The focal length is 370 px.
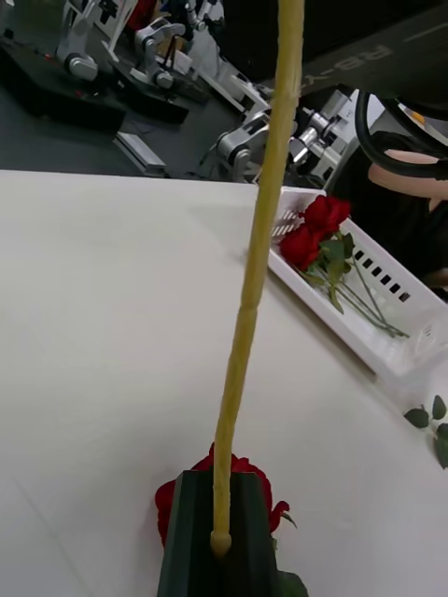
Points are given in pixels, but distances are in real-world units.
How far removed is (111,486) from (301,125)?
2149 millimetres

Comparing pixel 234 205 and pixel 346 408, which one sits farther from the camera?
pixel 234 205

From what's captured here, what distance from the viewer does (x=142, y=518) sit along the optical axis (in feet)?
0.809

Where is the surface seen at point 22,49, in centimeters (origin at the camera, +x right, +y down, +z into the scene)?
(-130.3, -163.3, 236.9)

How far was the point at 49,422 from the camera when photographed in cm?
25.8

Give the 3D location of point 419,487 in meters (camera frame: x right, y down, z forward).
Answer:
(0.241, 0.230, 0.441)

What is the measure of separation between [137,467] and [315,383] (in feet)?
0.906

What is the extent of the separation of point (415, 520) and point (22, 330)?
44.5 cm

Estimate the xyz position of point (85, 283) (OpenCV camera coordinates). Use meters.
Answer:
(-0.141, -0.016, 0.376)

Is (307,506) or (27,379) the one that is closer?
(27,379)

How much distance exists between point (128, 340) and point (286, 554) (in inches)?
8.86

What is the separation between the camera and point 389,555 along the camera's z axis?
34.1 centimetres

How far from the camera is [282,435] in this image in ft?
1.236

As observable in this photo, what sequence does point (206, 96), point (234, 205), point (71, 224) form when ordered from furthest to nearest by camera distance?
1. point (206, 96)
2. point (234, 205)
3. point (71, 224)

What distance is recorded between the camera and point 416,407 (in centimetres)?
58.9

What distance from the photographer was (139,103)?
3334mm

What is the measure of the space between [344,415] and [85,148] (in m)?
2.388

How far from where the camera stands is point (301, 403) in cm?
43.2

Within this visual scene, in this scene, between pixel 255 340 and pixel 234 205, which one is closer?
pixel 255 340

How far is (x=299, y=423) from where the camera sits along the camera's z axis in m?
0.403

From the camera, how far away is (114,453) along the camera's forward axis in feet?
0.878

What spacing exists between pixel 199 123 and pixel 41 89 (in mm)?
2530

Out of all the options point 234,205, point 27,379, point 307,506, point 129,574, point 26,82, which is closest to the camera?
point 129,574
